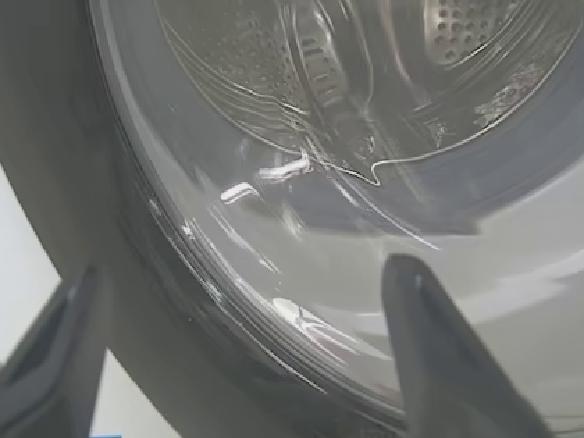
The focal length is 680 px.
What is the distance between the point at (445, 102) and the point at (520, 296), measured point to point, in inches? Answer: approx. 5.5in
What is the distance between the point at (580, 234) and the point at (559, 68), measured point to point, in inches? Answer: approx. 4.3in
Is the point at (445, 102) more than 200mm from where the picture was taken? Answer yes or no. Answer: yes
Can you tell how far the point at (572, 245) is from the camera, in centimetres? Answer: approx. 45.7cm
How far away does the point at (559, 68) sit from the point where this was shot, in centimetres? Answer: approx. 41.7cm
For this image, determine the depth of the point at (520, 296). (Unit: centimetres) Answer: approx. 46.7cm
